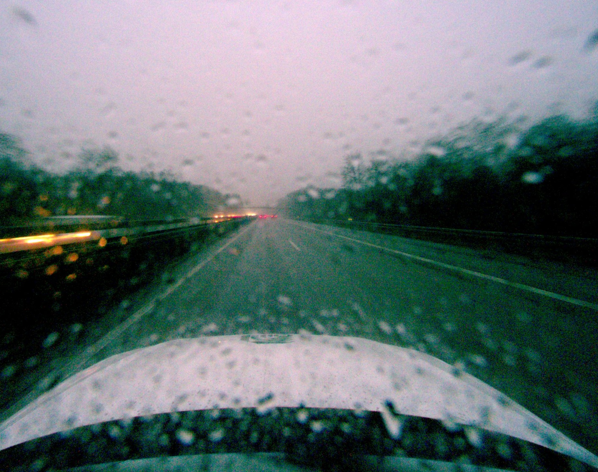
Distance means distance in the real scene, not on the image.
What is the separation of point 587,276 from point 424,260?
12.5ft

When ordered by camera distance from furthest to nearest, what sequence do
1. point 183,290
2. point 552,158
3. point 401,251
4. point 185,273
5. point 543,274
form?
point 552,158 > point 401,251 > point 543,274 > point 185,273 > point 183,290

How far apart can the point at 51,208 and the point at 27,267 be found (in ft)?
154

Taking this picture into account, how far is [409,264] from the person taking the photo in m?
10.1

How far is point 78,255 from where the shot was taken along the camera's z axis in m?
6.28

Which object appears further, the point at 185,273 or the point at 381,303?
the point at 185,273

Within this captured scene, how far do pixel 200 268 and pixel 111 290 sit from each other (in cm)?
328

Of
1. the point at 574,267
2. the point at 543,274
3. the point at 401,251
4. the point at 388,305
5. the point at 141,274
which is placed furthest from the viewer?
the point at 401,251

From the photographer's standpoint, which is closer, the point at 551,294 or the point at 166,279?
the point at 551,294

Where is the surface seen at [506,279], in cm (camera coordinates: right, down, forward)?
(454, 93, 784)

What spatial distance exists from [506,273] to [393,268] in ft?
8.34

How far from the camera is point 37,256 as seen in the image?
5.58 meters

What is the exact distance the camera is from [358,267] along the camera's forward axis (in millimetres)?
9405

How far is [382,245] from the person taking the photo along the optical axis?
15639mm

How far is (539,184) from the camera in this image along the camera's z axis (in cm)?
3521

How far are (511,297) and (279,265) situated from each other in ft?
18.3

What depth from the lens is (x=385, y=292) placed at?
21.4ft

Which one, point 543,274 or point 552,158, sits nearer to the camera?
point 543,274

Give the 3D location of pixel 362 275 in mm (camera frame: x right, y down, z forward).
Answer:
(1503, 934, 8197)

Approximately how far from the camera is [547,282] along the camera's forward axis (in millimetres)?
7629

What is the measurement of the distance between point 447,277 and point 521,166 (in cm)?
3481

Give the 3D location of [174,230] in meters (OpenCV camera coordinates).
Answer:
(-5.89, -0.24, 14.40)

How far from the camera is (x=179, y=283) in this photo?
6965 millimetres
